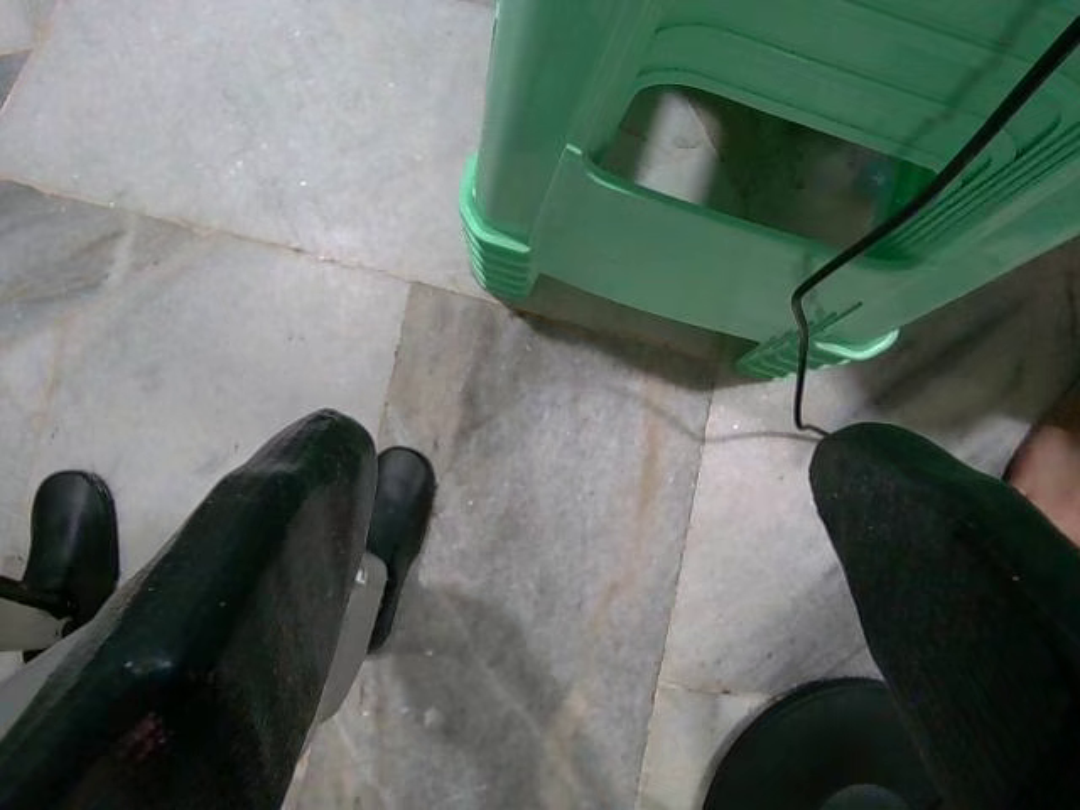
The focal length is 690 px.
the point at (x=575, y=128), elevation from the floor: 33.2 centimetres
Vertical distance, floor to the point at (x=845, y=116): 39.2 centimetres
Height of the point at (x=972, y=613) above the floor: 60.7 centimetres
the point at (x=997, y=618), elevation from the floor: 61.0 centimetres
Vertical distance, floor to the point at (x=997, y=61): 44.5 centimetres
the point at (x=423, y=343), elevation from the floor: 0.0 centimetres
